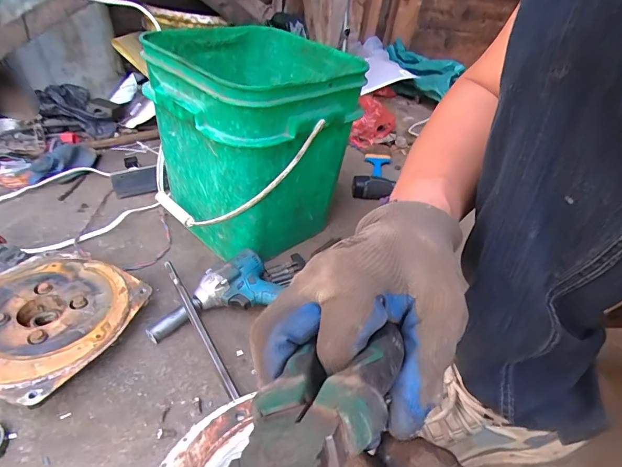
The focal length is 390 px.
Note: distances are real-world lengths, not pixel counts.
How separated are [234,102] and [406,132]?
0.85 m

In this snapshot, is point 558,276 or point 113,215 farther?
point 113,215

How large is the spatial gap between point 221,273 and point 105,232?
29.8 centimetres

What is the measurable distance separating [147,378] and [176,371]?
0.122 ft

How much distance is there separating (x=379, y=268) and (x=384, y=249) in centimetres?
1.2

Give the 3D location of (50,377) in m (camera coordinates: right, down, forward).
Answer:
(-0.312, 0.172, 0.464)

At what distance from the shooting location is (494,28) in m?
1.51

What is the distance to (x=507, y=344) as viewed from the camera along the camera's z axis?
0.28 meters

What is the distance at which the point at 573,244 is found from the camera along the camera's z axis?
0.23m

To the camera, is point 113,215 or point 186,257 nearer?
point 186,257

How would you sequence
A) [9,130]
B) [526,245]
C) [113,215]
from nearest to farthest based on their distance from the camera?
[526,245] < [113,215] < [9,130]

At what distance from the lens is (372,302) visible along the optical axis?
6.96 inches

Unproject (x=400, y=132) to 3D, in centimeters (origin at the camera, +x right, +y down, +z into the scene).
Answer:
(28.9, -32.6, 125.2)

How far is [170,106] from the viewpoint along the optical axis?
612mm

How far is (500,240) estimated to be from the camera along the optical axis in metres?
0.24

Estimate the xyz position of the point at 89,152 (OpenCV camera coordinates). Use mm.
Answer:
(-573, -211, 1003)

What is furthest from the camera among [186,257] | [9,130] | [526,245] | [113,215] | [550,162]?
[9,130]

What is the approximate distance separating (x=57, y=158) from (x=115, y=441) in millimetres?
700

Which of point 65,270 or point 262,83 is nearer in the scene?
point 65,270

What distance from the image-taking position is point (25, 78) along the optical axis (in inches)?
42.47

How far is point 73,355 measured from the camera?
488 millimetres

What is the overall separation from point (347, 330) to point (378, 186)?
808 millimetres

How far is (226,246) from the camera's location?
2.317 feet
